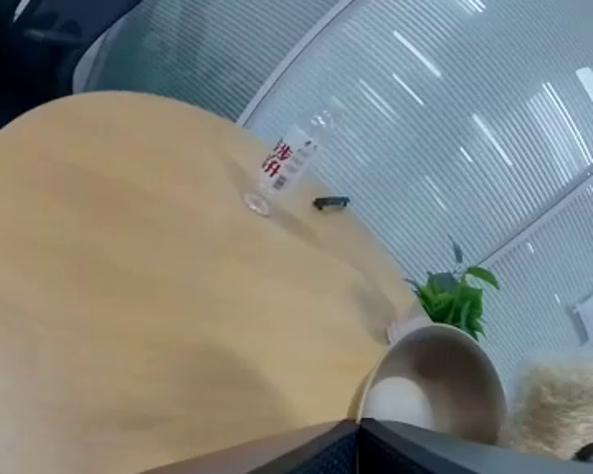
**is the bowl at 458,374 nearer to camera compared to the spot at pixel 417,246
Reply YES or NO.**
YES

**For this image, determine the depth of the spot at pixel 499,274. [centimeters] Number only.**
80.1

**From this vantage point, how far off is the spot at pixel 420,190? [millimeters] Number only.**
859

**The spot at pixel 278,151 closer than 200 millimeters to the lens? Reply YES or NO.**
NO

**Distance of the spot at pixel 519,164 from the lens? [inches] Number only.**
27.7

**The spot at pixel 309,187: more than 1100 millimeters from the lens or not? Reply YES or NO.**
NO

